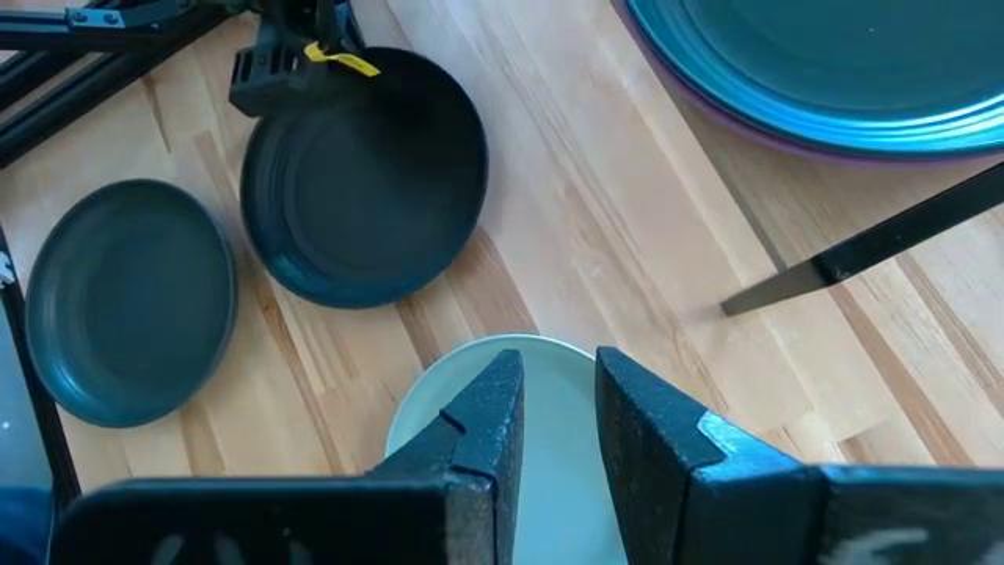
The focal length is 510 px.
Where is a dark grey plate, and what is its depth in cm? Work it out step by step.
Pixel: (130, 313)
Endpoints: (130, 181), (130, 424)
Span in the image = 424 − 181 = 243 px
Physical span ≈ 19.7 cm
Depth = focal length × physical span ÷ span in the image = 510 × 19.7 ÷ 243 = 41.3 cm
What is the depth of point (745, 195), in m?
0.199
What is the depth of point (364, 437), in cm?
37.6
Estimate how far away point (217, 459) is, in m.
0.399
